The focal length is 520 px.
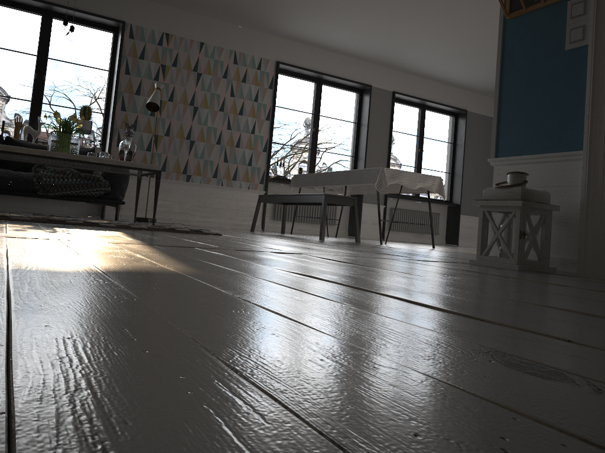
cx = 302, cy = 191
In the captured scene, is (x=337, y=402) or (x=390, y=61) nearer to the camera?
(x=337, y=402)

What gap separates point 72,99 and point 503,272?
3740 cm

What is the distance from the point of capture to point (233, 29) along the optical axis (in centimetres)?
774

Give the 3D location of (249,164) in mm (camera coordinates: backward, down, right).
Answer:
(-7828, -398, -801)

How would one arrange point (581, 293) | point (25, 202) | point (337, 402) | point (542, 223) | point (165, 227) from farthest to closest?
point (25, 202) → point (165, 227) → point (542, 223) → point (581, 293) → point (337, 402)

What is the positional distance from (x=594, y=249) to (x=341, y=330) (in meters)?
2.20

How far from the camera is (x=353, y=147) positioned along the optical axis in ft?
29.8

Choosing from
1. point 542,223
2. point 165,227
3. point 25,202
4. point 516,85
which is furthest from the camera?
point 25,202

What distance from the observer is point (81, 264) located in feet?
3.54

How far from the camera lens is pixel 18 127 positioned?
6387 mm

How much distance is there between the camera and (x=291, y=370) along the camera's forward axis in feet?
1.40

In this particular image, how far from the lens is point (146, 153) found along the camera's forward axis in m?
7.08

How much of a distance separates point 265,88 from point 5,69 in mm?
31830

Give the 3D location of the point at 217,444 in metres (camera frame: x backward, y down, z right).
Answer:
(-0.28, 0.13, -0.05)

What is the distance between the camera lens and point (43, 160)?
13.4ft

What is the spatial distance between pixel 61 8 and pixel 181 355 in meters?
7.23

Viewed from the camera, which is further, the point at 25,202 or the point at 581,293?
the point at 25,202

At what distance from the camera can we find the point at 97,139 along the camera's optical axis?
35931 mm

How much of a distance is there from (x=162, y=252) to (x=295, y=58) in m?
7.04

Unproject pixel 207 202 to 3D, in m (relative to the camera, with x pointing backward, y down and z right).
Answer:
(-7.49, 0.17, -1.37)

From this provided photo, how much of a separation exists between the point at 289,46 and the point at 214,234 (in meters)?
5.17

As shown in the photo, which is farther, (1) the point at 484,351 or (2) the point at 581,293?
(2) the point at 581,293

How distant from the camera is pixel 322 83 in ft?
28.6
